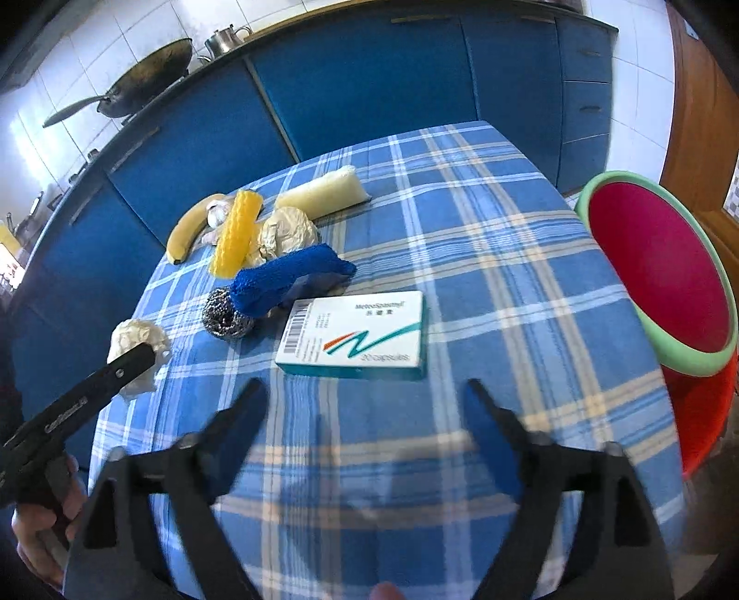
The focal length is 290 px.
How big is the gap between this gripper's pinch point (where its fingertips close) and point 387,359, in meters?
0.02

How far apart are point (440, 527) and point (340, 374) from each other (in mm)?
105

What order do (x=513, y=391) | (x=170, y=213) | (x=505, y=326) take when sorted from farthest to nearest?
(x=170, y=213), (x=505, y=326), (x=513, y=391)

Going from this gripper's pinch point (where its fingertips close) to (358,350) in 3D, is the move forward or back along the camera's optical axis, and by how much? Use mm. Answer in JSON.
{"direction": "forward", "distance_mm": 27}

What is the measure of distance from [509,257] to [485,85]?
634 mm

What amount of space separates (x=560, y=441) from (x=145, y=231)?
2.526 ft

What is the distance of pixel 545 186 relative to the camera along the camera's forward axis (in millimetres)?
218

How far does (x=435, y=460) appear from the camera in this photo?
0.415 feet

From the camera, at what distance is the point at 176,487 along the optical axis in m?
0.05

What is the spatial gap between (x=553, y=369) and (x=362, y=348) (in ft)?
0.36

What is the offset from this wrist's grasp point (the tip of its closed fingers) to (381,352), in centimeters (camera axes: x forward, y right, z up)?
(2.1, 0.6, 1.1)

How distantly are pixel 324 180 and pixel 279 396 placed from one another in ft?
0.60

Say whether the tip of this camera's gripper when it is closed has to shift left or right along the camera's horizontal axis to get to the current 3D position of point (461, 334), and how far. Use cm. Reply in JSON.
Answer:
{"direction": "right", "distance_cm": 5.6}

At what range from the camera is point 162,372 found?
22.5 cm

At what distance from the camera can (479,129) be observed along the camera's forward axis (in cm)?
32.1

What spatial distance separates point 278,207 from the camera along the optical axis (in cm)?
24.4

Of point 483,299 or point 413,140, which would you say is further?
point 413,140

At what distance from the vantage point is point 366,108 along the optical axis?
0.50 m

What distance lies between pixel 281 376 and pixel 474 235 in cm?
17.8

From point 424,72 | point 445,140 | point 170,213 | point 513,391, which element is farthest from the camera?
point 170,213

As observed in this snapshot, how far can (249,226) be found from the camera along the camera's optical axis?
0.21m

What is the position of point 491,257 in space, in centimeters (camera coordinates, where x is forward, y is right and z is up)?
(18.9, 8.9, 3.5)

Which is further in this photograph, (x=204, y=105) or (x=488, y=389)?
(x=204, y=105)

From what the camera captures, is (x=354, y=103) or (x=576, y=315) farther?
(x=354, y=103)

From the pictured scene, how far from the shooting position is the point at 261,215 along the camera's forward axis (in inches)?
13.01

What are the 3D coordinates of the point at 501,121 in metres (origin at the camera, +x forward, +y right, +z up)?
(0.592, 0.366, 0.505)

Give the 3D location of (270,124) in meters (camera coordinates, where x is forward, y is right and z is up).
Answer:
(0.460, -0.194, 0.363)
